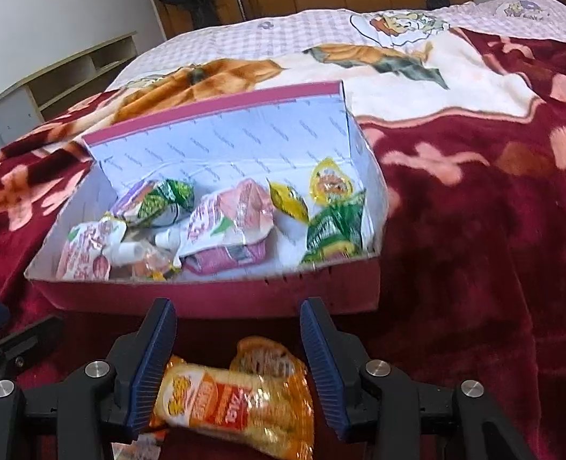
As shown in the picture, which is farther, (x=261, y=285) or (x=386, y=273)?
(x=386, y=273)

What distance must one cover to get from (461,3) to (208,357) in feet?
10.402

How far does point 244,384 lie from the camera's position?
0.169 metres

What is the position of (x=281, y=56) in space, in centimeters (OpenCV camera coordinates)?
(0.5, -38.4, 66.4)

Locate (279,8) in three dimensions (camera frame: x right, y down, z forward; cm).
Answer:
(3.1, -193.2, 242.9)

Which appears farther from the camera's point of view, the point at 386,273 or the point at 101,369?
the point at 386,273

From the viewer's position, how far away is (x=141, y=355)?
0.262 feet

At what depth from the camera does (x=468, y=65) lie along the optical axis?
0.492 meters

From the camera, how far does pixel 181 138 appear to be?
0.300 metres

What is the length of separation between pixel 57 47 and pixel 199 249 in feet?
7.195

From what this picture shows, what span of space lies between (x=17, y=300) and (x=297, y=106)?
0.332 m

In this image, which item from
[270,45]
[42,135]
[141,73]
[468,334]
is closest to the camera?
[468,334]

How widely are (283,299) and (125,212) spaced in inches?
7.74

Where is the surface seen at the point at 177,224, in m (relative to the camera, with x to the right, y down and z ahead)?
(-0.094, -0.005, 0.287)

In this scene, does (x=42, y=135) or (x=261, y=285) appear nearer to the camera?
(x=261, y=285)

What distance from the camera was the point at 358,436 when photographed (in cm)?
6.7

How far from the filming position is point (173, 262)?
24.4cm

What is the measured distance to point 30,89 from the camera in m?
1.062

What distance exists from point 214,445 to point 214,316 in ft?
0.286

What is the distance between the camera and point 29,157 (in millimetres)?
434

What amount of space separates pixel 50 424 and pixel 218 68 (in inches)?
29.75

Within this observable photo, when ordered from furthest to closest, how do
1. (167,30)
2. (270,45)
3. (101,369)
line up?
(167,30)
(270,45)
(101,369)

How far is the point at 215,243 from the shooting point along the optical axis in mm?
218
